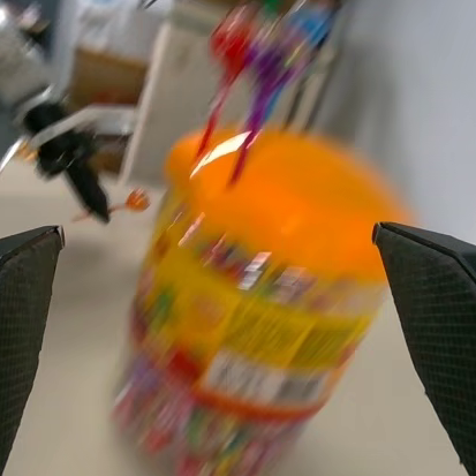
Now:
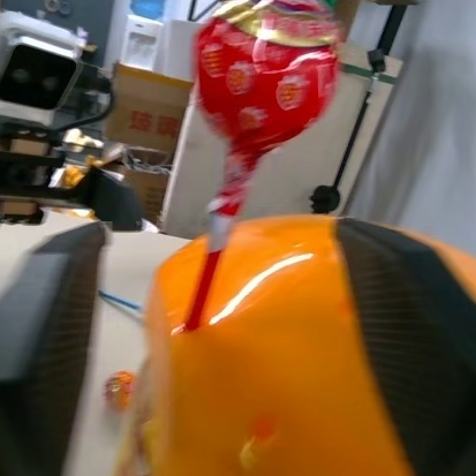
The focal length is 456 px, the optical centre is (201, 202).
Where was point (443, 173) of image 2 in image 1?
[366, 149]
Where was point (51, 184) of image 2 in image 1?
moved
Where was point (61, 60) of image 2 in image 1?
moved
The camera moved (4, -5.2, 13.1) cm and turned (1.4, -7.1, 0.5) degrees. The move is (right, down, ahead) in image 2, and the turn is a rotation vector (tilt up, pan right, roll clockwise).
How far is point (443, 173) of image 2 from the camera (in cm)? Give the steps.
Match in image 1: (366, 149)
Lens distortion: small
Without the rotation = (366, 149) rotated by (-1.4, 7.1, -0.5) degrees = (432, 156)
Shift in y = 156 - 173 = -17 px
Pixels from centre = 156 - 202 = -46 px
Depth = (focal length * move down - pixels from centre * move ahead) / shift = (456 * (-5.2) - (-46) * 13.1) / (-17) = (-2371.2 - (-602.6)) / (-17) = -1768.6 / (-17) = 104.0 cm
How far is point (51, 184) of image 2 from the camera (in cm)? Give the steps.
Match in image 1: it moved, so can't triangulate
Depth by eye ~ 28.4 cm
